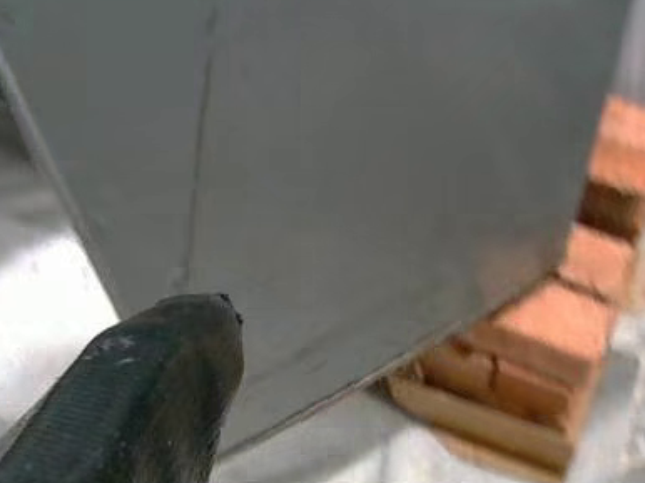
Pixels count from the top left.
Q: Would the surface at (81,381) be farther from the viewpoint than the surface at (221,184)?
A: no
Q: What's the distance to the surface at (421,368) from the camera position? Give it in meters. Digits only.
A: 0.807
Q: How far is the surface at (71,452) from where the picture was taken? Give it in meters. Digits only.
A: 0.062
